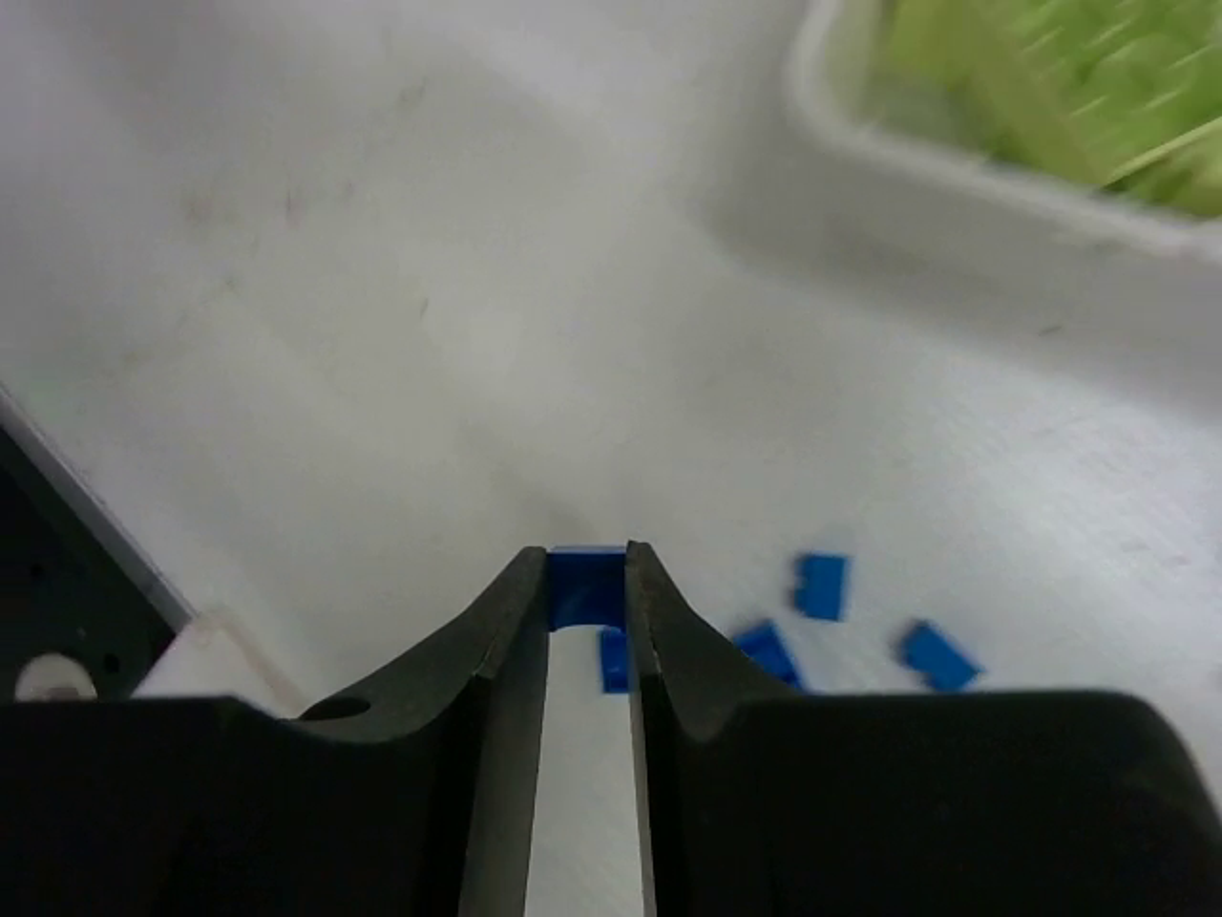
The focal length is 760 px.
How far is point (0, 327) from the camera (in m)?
0.253
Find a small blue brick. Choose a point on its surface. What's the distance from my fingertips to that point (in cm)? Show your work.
Where the fingertips would meet: at (588, 561), depth ≈ 14.9 cm
Small blue brick: at (760, 640), depth ≈ 18.7 cm
Forward = object depth - fingertip depth = 18.7 - 14.9 = 3.8 cm
Right of the fingertips ≈ 4.1 cm
Down from the fingertips ≈ 2.4 cm
Straight-line distance = sqrt(forward^2 + right^2 + down^2) = sqrt(3.8^2 + 4.1^2 + 2.4^2) = 6.1 cm
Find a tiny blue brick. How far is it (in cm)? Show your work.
Pixel: (821, 572)
Edge pixels: (817, 617), (823, 554)
Apparent size = sqrt((823 - 817)^2 + (617 - 554)^2) = 63 px
True size ≈ 1.5 cm
Depth = focal length * true size / apparent size = 760 * 1.5 / 63 = 18.1 cm
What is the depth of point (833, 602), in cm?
18.2
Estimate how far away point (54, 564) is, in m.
0.233
